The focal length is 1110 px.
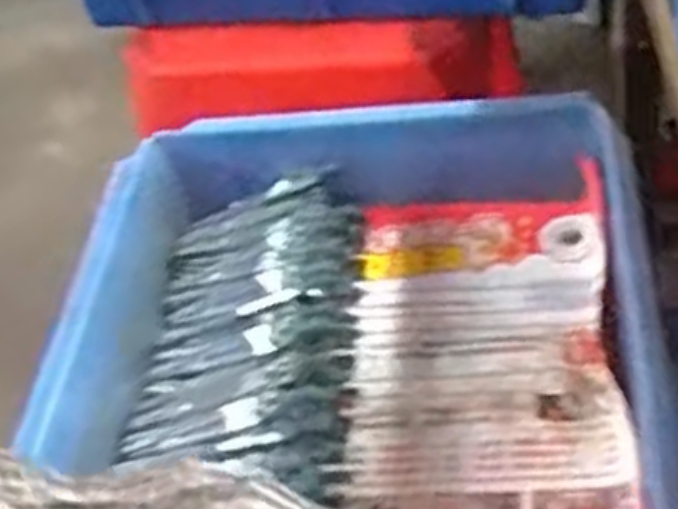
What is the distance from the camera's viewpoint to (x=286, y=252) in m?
0.631

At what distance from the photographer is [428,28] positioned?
0.859 meters

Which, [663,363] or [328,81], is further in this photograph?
[328,81]

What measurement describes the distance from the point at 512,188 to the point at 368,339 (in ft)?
0.435

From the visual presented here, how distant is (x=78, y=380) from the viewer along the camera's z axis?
573 millimetres

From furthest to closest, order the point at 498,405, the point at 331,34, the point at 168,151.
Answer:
the point at 331,34 → the point at 168,151 → the point at 498,405

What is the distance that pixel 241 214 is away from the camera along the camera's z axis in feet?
2.233

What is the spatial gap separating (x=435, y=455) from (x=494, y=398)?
0.148 ft

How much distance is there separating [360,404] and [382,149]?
16.1 cm

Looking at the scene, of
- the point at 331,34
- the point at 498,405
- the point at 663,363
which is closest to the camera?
the point at 663,363

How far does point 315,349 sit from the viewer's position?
57.6 cm

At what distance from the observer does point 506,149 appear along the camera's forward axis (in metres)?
0.660

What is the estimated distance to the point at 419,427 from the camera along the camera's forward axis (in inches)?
22.71

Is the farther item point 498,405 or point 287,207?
point 287,207

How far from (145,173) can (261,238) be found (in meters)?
0.077

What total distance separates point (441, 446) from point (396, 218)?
0.539 feet

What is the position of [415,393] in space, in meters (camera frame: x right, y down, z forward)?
(0.041, 0.074, 0.594)

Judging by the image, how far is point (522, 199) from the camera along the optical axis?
66.9 centimetres

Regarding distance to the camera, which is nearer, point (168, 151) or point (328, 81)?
point (168, 151)

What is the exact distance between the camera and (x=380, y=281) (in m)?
0.652

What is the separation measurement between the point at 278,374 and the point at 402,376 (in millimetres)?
72

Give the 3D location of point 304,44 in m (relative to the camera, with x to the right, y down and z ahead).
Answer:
(-0.025, -0.164, 0.868)

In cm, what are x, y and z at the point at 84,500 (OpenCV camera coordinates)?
(-6.4, 6.2, 29.5)
